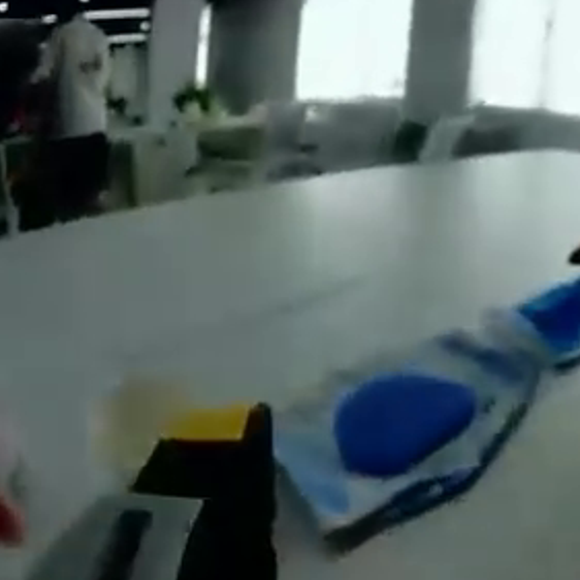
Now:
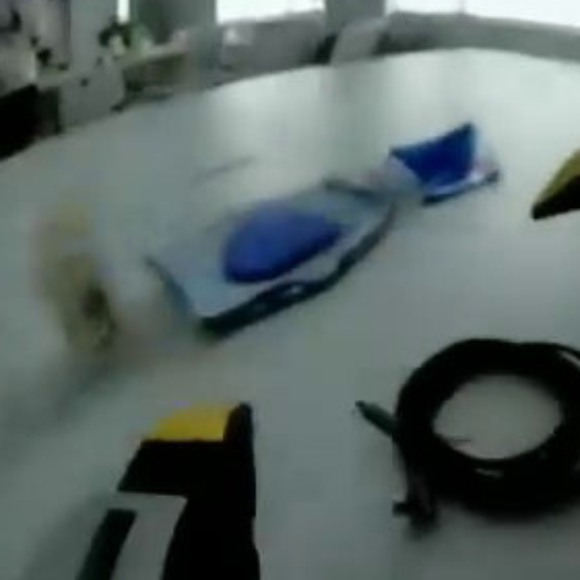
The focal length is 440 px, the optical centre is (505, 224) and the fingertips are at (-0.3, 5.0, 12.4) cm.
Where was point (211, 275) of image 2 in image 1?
[330, 462]
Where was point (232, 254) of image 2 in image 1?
[354, 436]
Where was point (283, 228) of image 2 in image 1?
[411, 402]
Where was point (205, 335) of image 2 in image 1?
[328, 546]
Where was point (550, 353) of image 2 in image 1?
out of view
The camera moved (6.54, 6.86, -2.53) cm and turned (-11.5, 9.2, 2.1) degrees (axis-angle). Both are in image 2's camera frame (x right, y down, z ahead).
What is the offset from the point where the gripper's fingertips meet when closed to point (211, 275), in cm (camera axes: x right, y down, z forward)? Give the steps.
Match in image 1: (330, 462)
Lens distortion: too large to triangulate
Estimated depth ≈ 25.4 cm
Right of the camera ≈ -20.4 cm
Down from the camera ≈ 3.6 cm
From the fingertips = (right, down, depth) - fingertips = (-20.4, 3.6, 25.4) - (-0.3, 5.0, 12.4) = (-20.1, -1.4, 13.0) cm
Between the fingers? no
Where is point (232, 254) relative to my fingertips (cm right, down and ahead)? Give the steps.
Match in image 1: (354, 436)
Lens distortion: too large to triangulate
Estimated depth ≈ 27.5 cm
Right of the camera ≈ -19.9 cm
Down from the camera ≈ 2.2 cm
From the fingertips = (right, down, depth) - fingertips = (-19.9, 2.2, 27.5) - (-0.3, 5.0, 12.4) = (-19.6, -2.8, 15.1) cm
Between the fingers? no
